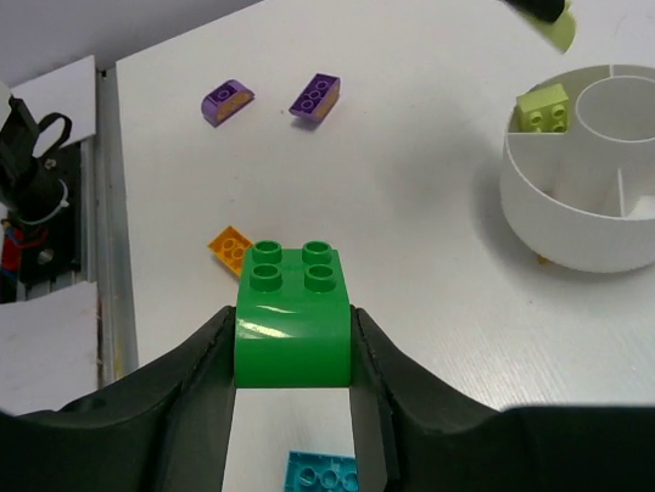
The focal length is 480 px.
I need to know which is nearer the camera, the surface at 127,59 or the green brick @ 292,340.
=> green brick @ 292,340
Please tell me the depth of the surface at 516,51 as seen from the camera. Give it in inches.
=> 21.5
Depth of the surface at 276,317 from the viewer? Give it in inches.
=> 5.1
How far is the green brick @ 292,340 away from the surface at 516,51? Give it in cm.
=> 53.3
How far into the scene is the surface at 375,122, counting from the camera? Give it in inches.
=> 21.1
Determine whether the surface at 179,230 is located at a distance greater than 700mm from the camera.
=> no
